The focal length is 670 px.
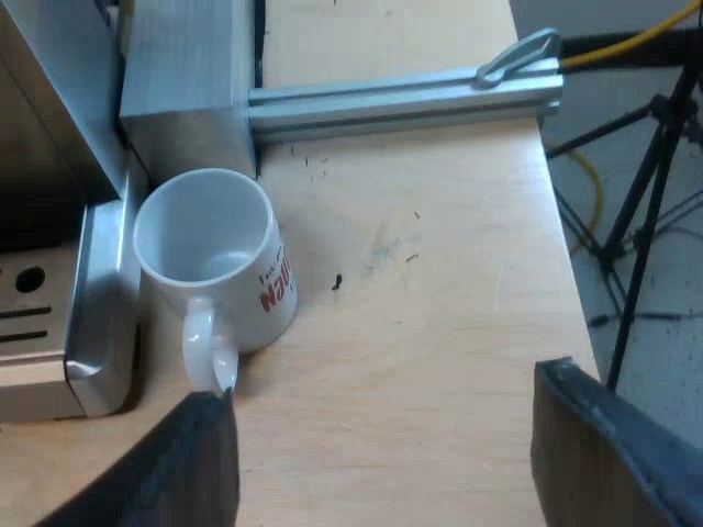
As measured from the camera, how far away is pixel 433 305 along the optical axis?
0.455 m

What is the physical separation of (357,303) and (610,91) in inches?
47.91

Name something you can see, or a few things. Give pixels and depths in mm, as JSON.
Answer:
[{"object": "wooden table", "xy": [439, 286], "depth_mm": 461}, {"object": "steel coffee machine", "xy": [101, 331], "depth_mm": 403}]

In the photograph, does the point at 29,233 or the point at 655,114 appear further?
the point at 655,114

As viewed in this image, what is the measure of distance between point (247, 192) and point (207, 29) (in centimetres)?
15.5

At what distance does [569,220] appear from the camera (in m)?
1.354

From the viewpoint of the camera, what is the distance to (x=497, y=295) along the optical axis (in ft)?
1.492

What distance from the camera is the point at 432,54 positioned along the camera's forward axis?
0.568 metres

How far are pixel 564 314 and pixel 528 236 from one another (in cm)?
6.4

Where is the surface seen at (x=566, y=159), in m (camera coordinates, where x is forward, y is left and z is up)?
(1.436, -0.435, 0.246)

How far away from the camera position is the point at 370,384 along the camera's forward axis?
0.430 meters

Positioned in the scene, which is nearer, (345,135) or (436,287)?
(436,287)

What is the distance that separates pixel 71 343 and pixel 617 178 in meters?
1.256

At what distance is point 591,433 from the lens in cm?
9.3

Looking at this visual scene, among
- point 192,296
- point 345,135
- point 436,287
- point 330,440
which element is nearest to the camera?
point 192,296

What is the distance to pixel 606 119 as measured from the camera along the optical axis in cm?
143.1

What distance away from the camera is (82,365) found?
15.40 inches

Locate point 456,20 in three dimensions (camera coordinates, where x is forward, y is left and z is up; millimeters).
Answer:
(585, -82, 221)
